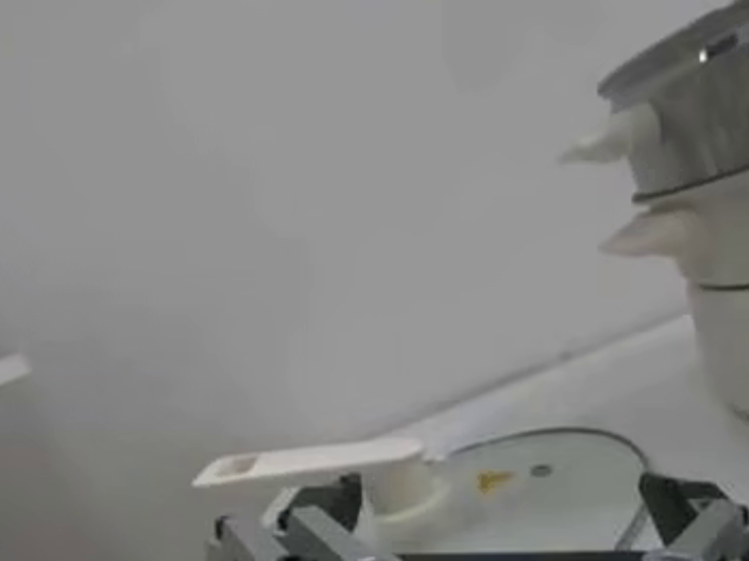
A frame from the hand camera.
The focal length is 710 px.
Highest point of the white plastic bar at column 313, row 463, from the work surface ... 3.6 in
